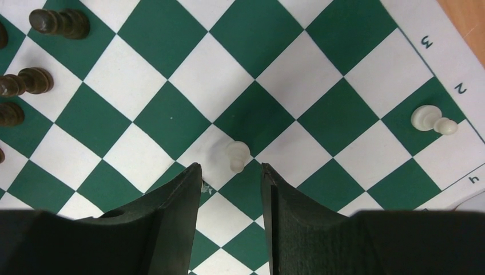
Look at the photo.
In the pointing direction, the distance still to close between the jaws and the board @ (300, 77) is 4 centimetres.
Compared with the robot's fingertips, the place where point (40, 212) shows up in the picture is lower.
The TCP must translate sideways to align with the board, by 4 centimetres right.
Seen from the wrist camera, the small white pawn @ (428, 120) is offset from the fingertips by 12 centimetres right.
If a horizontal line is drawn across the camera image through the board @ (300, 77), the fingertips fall below it.
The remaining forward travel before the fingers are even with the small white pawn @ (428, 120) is 2 centimetres.
